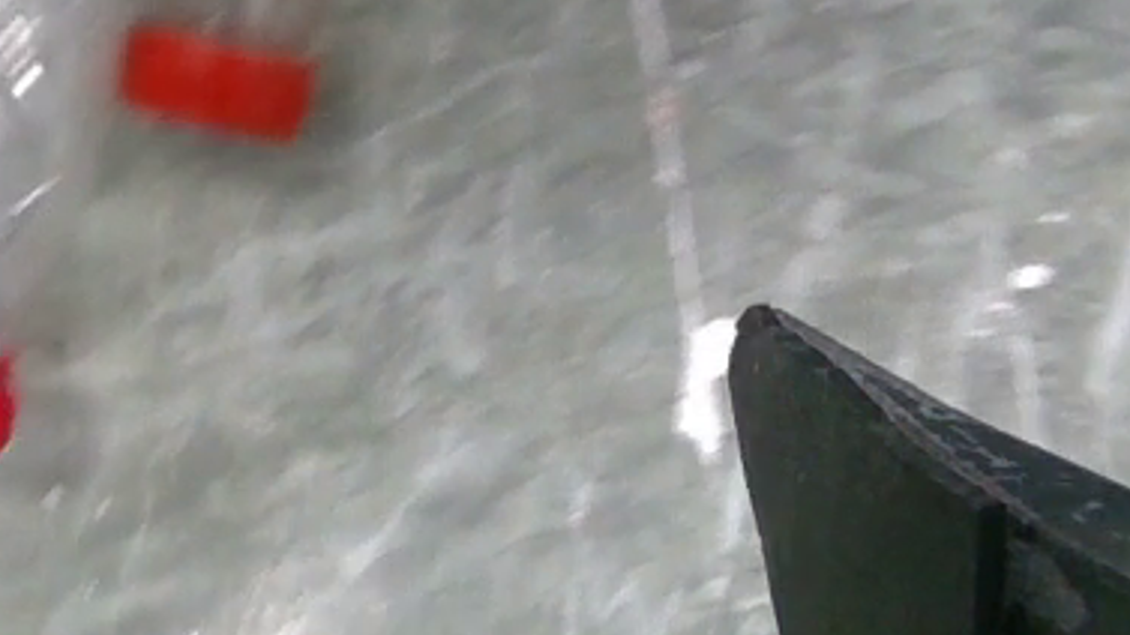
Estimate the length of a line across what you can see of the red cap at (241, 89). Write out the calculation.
Actual size ≈ 3.8 cm
Endpoints: (125, 62), (308, 106)
Size in the image = √((308 - 125)² + (106 - 62)²) = 188 px
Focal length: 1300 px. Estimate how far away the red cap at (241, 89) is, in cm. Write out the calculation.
Distance from the camera = focal length · actual size / size in the image = 1300 · 3.8 / 188 = 26.3 cm
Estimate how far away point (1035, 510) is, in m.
0.09
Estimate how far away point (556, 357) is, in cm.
29.8
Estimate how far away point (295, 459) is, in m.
0.29
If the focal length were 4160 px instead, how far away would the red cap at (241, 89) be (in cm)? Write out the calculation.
Distance from the camera = focal length · actual size / size in the image = 4160 · 3.8 / 188 = 84.1 cm
